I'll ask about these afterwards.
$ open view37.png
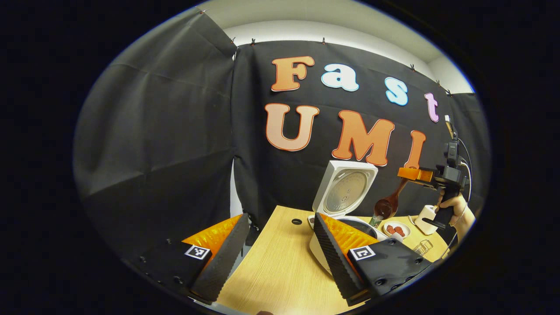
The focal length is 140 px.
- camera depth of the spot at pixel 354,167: 39.3cm.
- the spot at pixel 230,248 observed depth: 8.4cm.
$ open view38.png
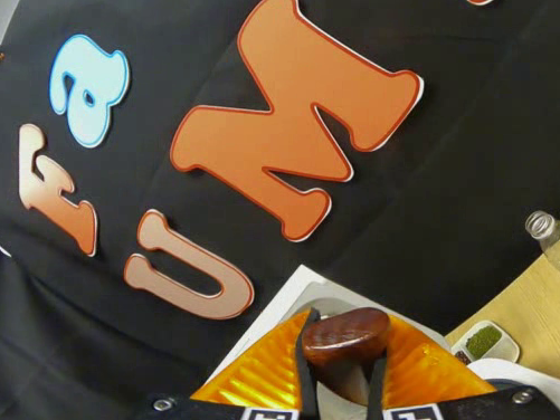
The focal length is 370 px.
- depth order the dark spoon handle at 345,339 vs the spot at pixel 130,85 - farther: The spot at pixel 130,85.
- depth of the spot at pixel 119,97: 62.7cm.
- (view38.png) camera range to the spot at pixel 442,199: 56.1cm.
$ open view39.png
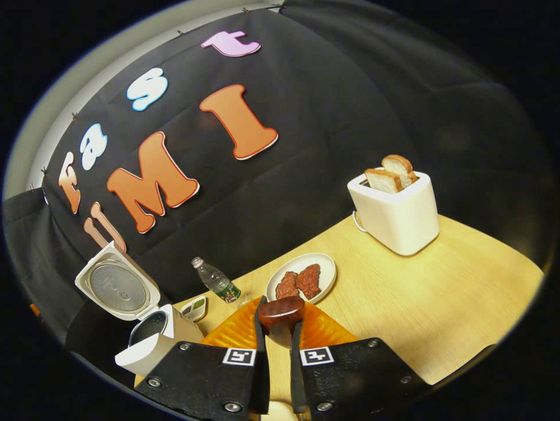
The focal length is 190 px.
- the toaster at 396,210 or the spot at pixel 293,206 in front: The toaster at 396,210.
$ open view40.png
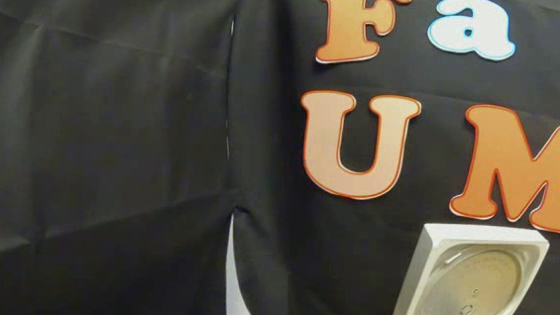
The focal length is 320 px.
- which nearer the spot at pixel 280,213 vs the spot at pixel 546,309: The spot at pixel 546,309.
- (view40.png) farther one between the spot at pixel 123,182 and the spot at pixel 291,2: The spot at pixel 291,2.
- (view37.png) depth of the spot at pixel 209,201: 71.3cm.
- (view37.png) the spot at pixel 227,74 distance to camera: 76.0cm.
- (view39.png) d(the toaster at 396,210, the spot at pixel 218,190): 54.6cm.
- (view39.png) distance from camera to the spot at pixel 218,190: 62.5cm.
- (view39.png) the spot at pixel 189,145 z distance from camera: 56.3cm.
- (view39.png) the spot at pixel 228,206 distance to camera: 64.6cm.
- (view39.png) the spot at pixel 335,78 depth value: 51.2cm.
